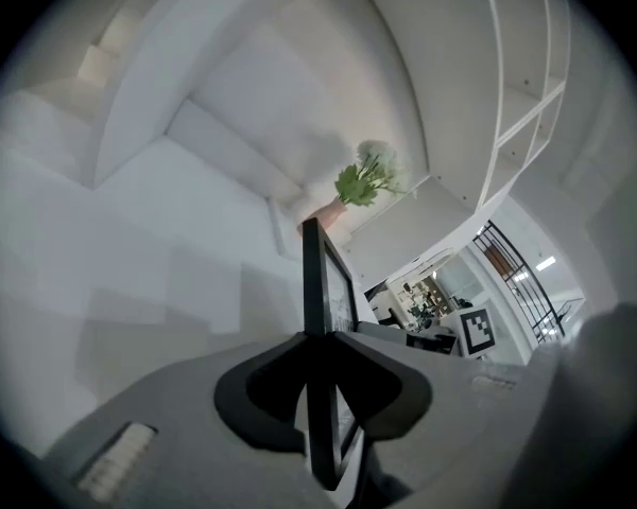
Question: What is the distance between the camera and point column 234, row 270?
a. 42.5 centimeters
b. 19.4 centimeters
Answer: b

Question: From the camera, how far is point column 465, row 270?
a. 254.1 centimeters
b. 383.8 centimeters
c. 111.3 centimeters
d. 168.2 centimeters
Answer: b

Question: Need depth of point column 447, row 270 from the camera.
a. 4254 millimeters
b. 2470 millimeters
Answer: a

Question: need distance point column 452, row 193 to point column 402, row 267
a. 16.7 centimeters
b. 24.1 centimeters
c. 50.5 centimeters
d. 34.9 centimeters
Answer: d

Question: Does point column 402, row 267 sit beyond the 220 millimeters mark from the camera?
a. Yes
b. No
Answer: a

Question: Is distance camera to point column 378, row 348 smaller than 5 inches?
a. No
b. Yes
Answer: b

